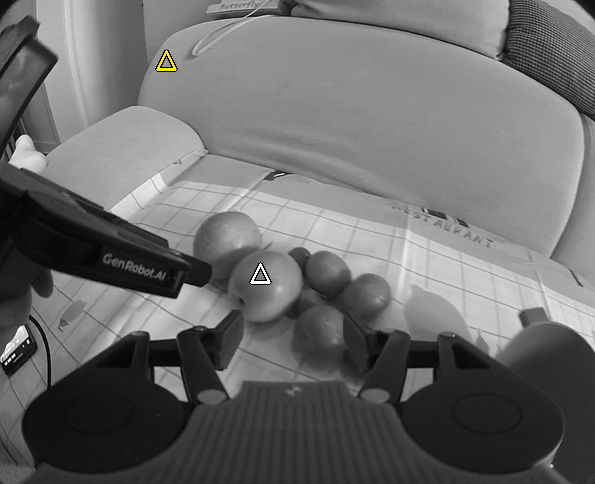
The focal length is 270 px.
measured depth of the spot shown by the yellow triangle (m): 0.490
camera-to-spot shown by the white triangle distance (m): 0.223
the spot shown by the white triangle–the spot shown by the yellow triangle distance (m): 0.598
